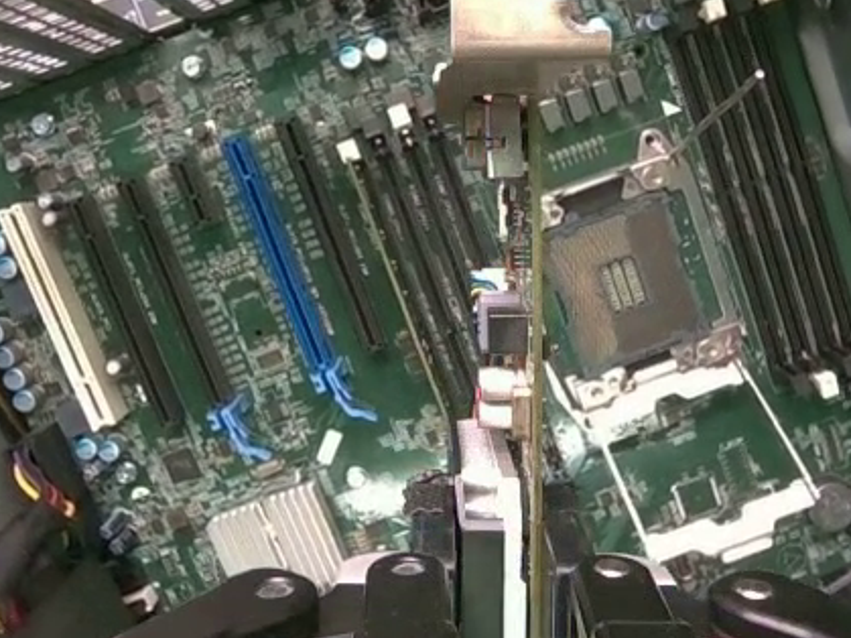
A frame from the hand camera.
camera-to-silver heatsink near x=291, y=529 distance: 30.4 centimeters
